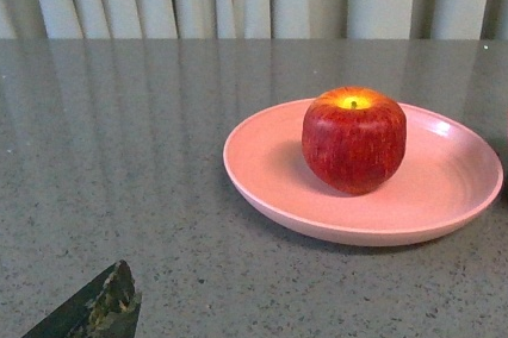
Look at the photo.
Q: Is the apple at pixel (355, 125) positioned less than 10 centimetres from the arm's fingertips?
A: no
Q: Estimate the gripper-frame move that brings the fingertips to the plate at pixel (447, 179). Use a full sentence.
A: Shift 11.3 centimetres to the right, 11.2 centimetres down and 22.1 centimetres forward.
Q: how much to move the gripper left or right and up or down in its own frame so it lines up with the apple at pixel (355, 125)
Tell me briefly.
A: You'd move 3.7 centimetres to the right and 5.6 centimetres down.
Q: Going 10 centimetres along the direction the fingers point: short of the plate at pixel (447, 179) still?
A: yes
